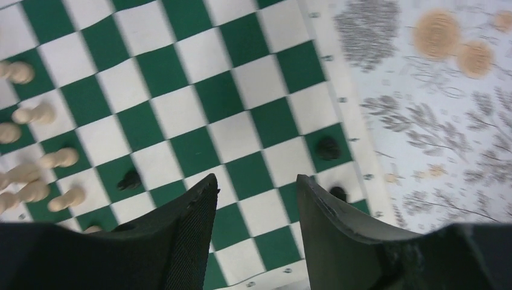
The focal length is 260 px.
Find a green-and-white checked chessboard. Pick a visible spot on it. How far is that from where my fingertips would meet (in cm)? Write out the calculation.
Where the fingertips would meet: at (257, 180), depth ~ 14.9 cm
Green-and-white checked chessboard: at (182, 84), depth ~ 22.3 cm
Forward = object depth - fingertip depth = 22.3 - 14.9 = 7.4 cm
Right of the fingertips ~ -6.5 cm
Down from the fingertips ~ -7.3 cm
Total distance = sqrt(forward**2 + right**2 + down**2) = sqrt(7.4**2 + (-6.5)**2 + (-7.3)**2) = 12.3 cm
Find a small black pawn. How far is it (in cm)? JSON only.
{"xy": [130, 182], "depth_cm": 22.6}
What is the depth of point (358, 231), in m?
0.07
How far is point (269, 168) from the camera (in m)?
0.23
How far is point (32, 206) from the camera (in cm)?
23.8
